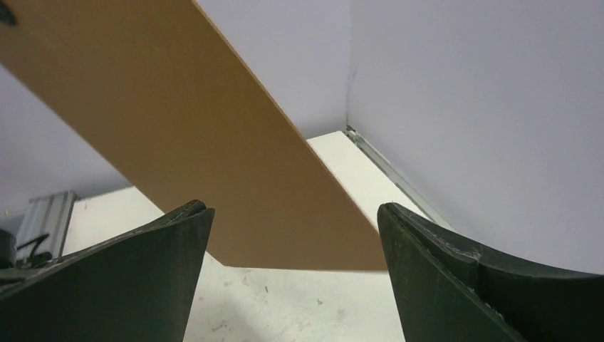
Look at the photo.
Q: The distance from the gripper fingertips to the brown cardboard board located at (x=131, y=64) is what, in centimeters? Round it. Tell me briefly.
A: My estimate: 19 centimeters.
